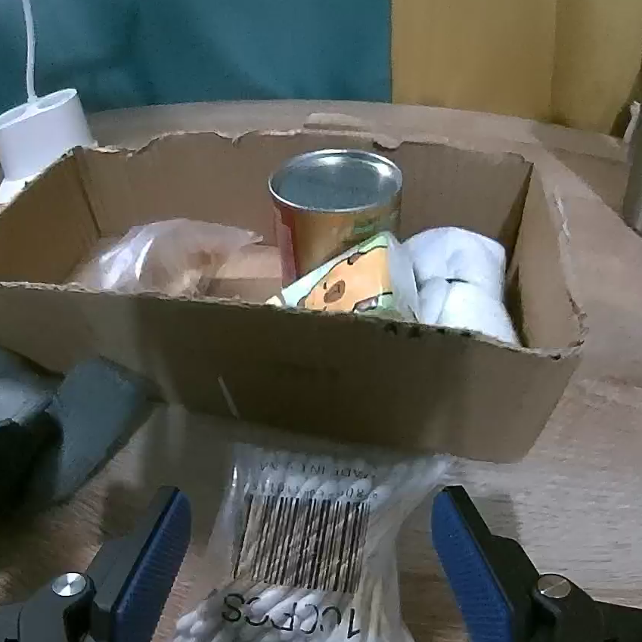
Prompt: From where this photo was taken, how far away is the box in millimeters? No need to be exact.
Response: 148

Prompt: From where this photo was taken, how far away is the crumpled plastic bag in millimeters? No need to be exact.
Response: 189

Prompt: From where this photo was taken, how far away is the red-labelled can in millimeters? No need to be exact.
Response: 163

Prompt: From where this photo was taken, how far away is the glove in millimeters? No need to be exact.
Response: 155

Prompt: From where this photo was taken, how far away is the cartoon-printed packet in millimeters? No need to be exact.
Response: 156

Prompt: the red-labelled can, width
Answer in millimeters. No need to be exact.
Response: 49

